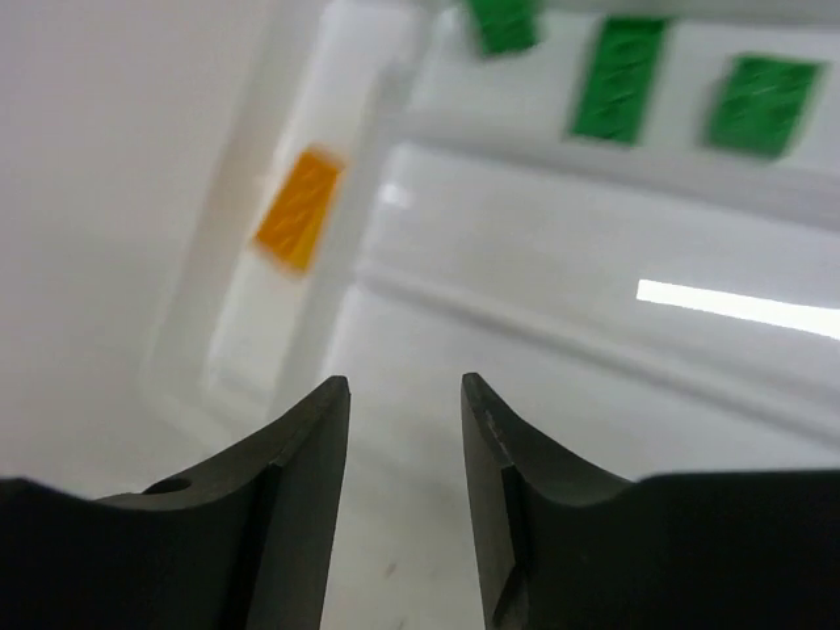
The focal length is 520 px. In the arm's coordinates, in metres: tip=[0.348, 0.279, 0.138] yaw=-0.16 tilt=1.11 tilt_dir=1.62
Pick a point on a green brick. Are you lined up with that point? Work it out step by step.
Green brick: pixel (625, 58)
Where the gripper would land, going straight down: (503, 398)
Offset right in the picture: about 0.069 m
Offset up in the picture: about 0.146 m
Picture right, in the arm's axes = (cos(yaw), sin(yaw)) = (cos(-0.16), sin(-0.16)) = (0.987, -0.159)
Picture up, in the arm's axes = (-sin(yaw), cos(yaw)) = (0.159, 0.987)
Move = offset right * picture right + offset up * picture up = 0.069 * (0.987, -0.159) + 0.146 * (0.159, 0.987) = (0.091, 0.133) m
New position = tip + move = (0.348, 0.279) + (0.091, 0.133) = (0.439, 0.412) m
Distance to move = sqrt(0.091^2 + 0.133^2) = 0.161 m
Lined up (within 0.02 m)? 0.161 >= 0.02, so no
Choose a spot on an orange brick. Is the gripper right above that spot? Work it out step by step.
Orange brick: pixel (290, 230)
Where the gripper would land, going straight down: (503, 398)
Offset right in the picture: about -0.108 m
Offset up in the picture: about 0.093 m
Picture right, in the arm's axes = (cos(yaw), sin(yaw)) = (cos(-0.16), sin(-0.16)) = (0.987, -0.159)
Picture up, in the arm's axes = (-sin(yaw), cos(yaw)) = (0.159, 0.987)
Move = offset right * picture right + offset up * picture up = -0.108 * (0.987, -0.159) + 0.093 * (0.159, 0.987) = (-0.092, 0.109) m
New position = tip + move = (0.348, 0.279) + (-0.092, 0.109) = (0.256, 0.388) m
Distance to move = sqrt((-0.092)^2 + 0.109^2) = 0.143 m
Lined up (within 0.02 m)? 0.143 >= 0.02, so no
